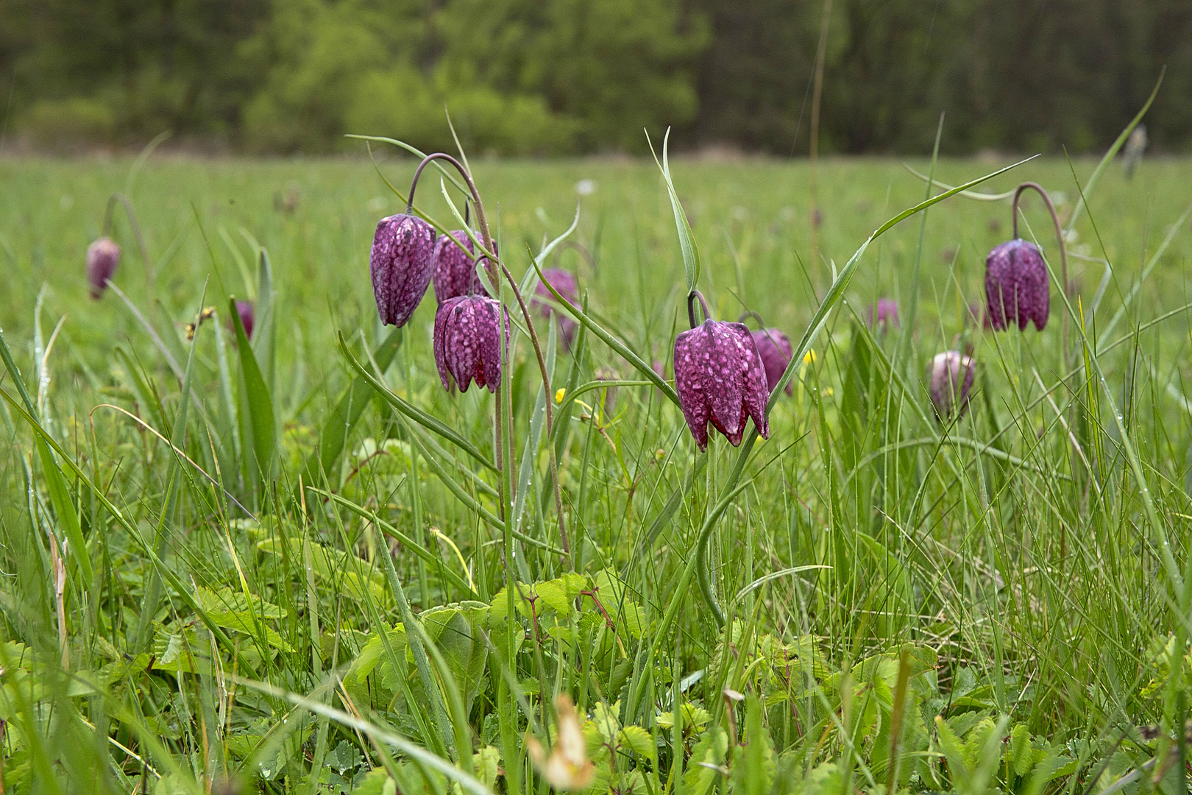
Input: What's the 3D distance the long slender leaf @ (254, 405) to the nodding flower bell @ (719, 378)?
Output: Approximately 208 mm
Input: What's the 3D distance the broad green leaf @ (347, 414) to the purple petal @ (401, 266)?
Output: Approximately 76 mm
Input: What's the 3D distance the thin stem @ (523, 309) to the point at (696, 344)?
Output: Approximately 55 mm
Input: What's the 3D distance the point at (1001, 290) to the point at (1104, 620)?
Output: Approximately 169 mm
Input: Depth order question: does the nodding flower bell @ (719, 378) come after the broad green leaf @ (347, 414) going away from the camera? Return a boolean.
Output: False
